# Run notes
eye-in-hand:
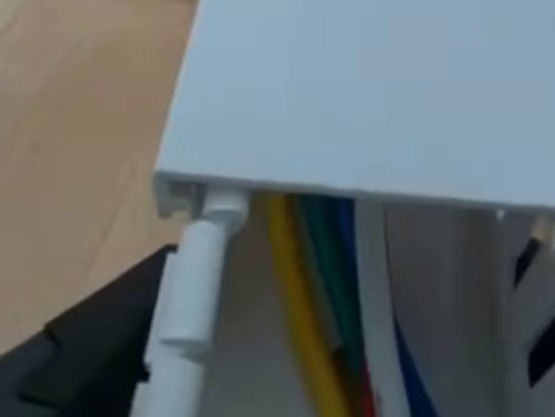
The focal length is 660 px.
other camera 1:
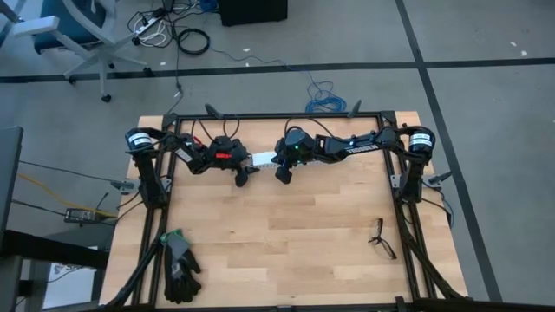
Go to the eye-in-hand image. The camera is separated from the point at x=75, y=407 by 63 mm.
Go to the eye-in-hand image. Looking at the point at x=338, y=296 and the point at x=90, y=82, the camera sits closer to the point at x=338, y=296.
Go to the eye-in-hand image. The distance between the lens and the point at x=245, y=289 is 114 mm.
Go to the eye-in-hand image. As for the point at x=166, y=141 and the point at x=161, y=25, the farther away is the point at x=161, y=25.
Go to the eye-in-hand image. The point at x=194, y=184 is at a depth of 71 mm.
